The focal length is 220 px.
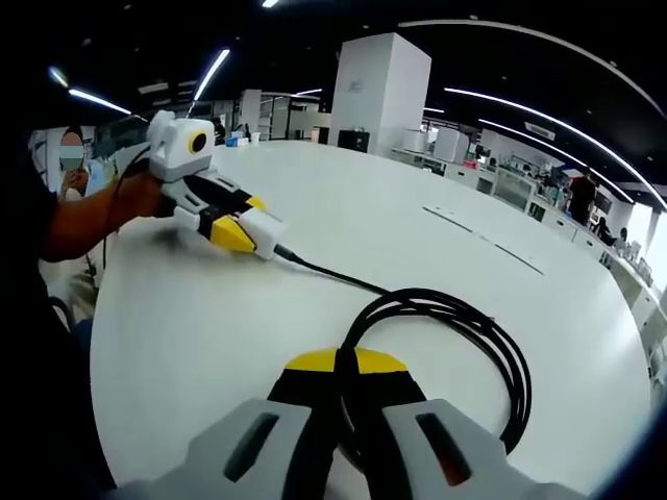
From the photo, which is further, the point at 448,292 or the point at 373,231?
the point at 373,231

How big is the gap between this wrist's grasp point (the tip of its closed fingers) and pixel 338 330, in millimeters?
41

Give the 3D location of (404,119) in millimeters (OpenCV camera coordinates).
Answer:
(860, -1921, 2605)

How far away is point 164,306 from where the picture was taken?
148 mm

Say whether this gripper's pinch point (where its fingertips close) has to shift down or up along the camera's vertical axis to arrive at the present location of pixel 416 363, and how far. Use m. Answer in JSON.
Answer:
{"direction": "down", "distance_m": 0.024}

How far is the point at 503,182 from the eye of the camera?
5.411 ft

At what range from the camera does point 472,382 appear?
0.127 m

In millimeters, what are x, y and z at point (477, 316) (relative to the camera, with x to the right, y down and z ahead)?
(122, 55, 169)

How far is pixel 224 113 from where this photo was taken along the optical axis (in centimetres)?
481.1

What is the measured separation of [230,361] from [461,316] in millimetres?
194

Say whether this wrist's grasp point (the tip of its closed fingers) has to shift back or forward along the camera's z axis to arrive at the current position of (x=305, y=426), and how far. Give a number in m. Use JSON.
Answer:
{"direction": "back", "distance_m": 0.077}

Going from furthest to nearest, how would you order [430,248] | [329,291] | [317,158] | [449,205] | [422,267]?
[317,158] → [449,205] → [430,248] → [422,267] → [329,291]

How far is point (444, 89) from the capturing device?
3601 millimetres

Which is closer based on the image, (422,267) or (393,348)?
(393,348)

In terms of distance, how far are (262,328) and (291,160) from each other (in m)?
0.746

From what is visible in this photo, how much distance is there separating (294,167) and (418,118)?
9.962ft

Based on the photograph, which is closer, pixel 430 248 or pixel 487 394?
pixel 487 394

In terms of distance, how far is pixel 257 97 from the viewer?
501.7 centimetres

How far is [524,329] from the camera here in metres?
0.173

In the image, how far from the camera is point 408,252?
0.281 metres

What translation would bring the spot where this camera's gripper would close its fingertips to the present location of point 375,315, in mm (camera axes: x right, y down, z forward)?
(13, -10, 38)

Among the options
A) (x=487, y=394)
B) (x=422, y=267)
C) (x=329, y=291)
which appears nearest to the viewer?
(x=487, y=394)

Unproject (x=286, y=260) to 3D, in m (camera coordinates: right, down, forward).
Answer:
(-0.062, 0.006, 0.234)

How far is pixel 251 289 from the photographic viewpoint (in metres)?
0.190

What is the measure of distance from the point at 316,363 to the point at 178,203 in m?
0.208

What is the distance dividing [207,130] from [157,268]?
0.550 feet
